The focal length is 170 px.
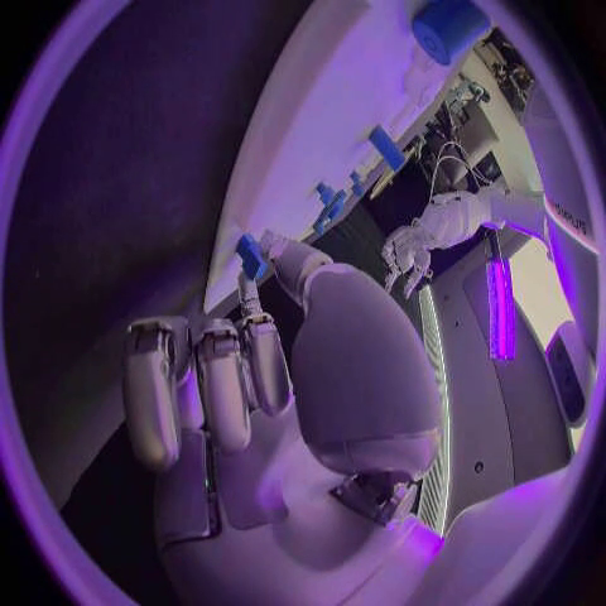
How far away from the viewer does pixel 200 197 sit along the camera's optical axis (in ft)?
0.243

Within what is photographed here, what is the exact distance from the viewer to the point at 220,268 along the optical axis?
13.3 centimetres

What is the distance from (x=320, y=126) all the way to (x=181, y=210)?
7.8 cm

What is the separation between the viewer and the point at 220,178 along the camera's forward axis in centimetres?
7.6

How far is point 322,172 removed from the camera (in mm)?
116

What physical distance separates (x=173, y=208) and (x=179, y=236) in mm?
19

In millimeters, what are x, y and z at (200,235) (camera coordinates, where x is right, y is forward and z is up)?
(-64, 95, 35)

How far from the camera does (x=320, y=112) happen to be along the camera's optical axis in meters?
0.059

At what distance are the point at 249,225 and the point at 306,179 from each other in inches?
1.92

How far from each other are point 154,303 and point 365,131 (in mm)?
193

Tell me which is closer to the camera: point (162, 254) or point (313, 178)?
point (162, 254)

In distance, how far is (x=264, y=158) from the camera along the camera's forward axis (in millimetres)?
67

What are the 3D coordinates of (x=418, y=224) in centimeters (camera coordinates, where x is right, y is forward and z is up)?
(32.5, 37.7, 17.4)

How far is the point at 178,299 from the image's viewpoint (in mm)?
121

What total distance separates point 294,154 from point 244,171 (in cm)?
2.7

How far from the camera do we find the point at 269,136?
0.200ft

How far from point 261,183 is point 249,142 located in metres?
0.018

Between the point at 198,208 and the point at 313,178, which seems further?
the point at 313,178

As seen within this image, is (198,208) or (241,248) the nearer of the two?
(198,208)

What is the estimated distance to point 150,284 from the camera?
0.266 ft

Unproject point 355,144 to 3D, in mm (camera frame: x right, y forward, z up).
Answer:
(48, 116, 109)
